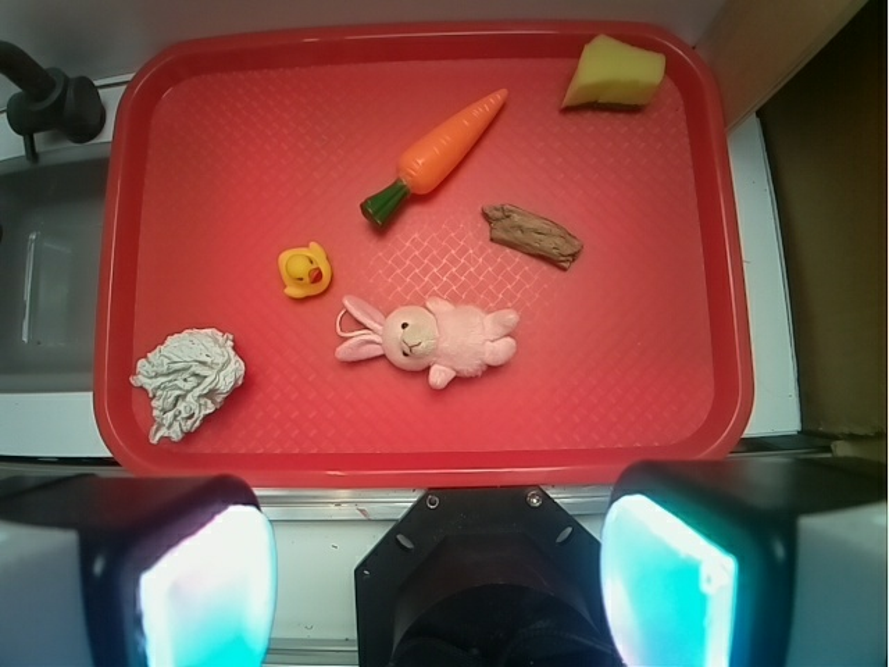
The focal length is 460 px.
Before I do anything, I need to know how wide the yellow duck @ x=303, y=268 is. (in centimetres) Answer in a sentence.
The yellow duck @ x=303, y=268 measures 3.0 centimetres across.
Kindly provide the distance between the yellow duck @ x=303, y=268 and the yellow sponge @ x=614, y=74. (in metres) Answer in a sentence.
The segment joining the yellow duck @ x=303, y=268 and the yellow sponge @ x=614, y=74 has a length of 0.232 metres.
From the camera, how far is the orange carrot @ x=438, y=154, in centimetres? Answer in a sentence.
The camera sees the orange carrot @ x=438, y=154 at a depth of 28.2 centimetres.
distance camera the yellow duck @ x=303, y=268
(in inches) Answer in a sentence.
Measured from the camera, the yellow duck @ x=303, y=268 is 10.9 inches away.
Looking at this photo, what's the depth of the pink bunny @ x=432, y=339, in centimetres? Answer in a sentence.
Along the camera's viewing axis, the pink bunny @ x=432, y=339 is 25.9 centimetres out.
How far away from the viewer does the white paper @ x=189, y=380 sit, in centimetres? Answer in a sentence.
The white paper @ x=189, y=380 sits 27.7 centimetres from the camera.
